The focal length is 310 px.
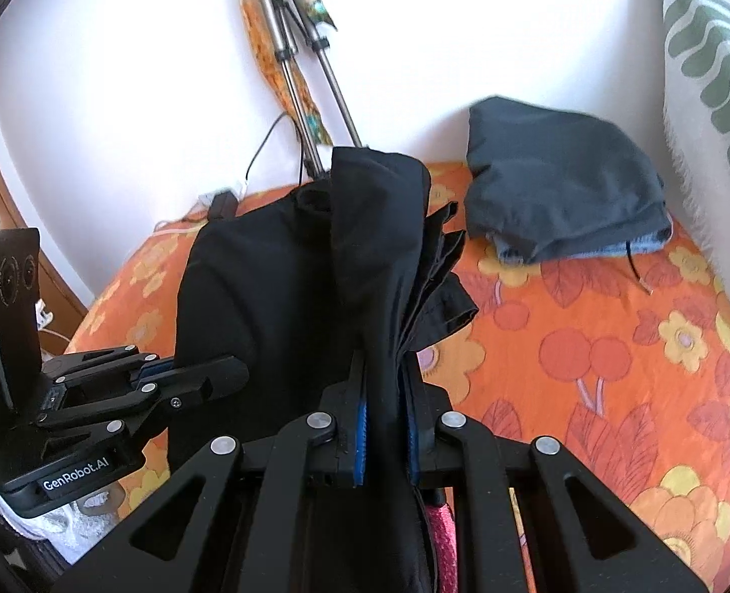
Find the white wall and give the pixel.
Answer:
(127,64)

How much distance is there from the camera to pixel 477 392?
0.214 meters

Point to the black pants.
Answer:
[298, 275]

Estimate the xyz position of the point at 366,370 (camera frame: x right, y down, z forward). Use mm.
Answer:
(0, 25, 101)

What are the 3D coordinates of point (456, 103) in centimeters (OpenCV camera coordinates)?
(14.4, -31.0, 41.0)

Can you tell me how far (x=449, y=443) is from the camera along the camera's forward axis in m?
0.070

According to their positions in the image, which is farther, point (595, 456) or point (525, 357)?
point (525, 357)

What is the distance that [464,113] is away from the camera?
1.384 ft

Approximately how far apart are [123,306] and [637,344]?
0.725 metres

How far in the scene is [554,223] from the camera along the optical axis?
0.242m

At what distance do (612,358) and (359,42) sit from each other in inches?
19.90

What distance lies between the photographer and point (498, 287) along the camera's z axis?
27.2cm

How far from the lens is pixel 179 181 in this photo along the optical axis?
583 millimetres

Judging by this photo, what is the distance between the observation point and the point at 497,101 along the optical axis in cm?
36.3

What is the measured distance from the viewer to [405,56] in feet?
1.180

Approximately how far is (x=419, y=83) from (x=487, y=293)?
353 millimetres

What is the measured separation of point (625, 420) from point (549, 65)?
0.490 m

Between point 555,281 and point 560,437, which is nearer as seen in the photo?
point 560,437

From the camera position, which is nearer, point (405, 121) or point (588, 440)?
point (588, 440)
